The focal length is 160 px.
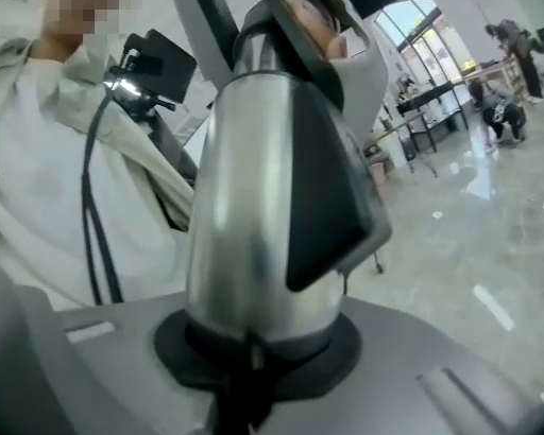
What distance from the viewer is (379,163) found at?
202.3 centimetres

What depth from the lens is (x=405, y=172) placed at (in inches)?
73.88

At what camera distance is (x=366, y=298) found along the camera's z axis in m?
0.909

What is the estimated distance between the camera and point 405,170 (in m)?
1.916

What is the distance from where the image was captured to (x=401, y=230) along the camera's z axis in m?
1.181

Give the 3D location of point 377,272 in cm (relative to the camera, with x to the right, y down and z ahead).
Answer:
(75.1, 40.0, 102.2)

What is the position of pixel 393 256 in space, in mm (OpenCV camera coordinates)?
(900, 303, 1038)

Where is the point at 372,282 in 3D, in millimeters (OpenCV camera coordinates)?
(682, 454, 978)

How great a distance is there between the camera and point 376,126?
1.971 metres

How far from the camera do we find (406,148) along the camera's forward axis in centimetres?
199.6

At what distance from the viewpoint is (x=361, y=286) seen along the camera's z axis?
1003mm

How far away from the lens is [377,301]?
33.12 inches
